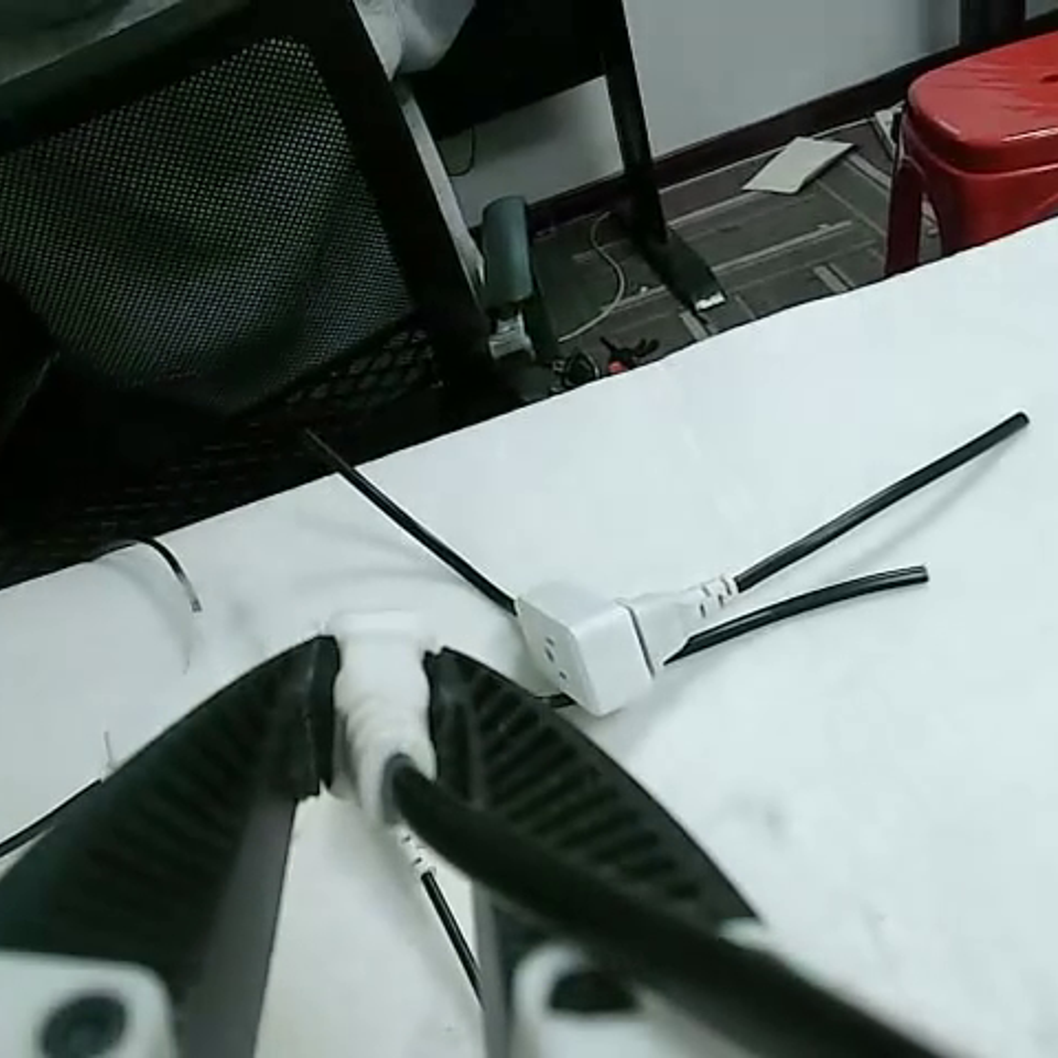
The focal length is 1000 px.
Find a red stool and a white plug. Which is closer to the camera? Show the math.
Red stool: at (1019, 113), depth ≈ 98.2 cm
White plug: at (369, 702), depth ≈ 11.9 cm
Compare the depths: 11.9 < 98.2
Closer to the camera: white plug
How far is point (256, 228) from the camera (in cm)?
52.3
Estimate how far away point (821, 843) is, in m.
0.26
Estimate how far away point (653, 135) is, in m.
1.77
